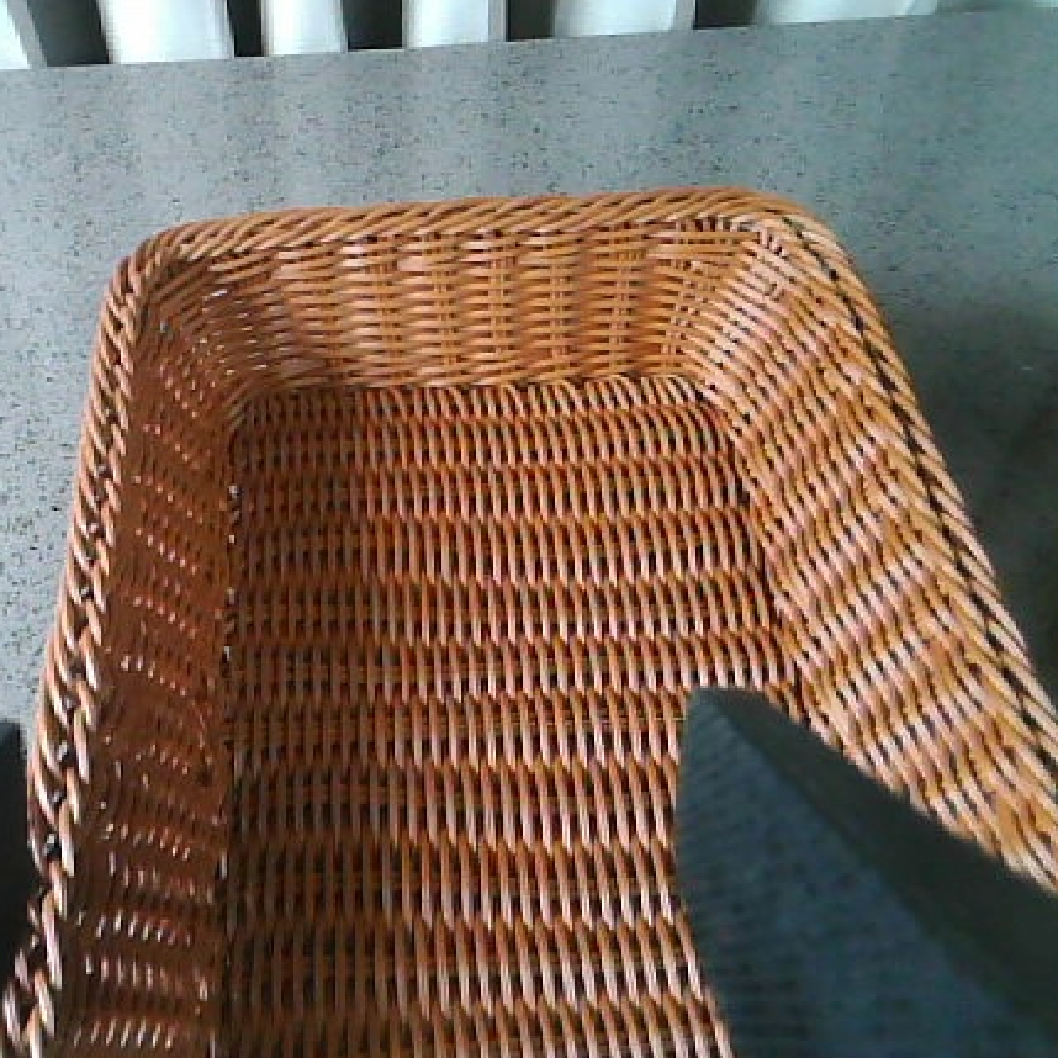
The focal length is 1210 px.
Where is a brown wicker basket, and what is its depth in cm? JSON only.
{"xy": [450, 484], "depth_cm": 41.2}
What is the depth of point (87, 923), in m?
0.274
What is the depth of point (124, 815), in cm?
29.9
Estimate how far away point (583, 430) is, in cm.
42.5
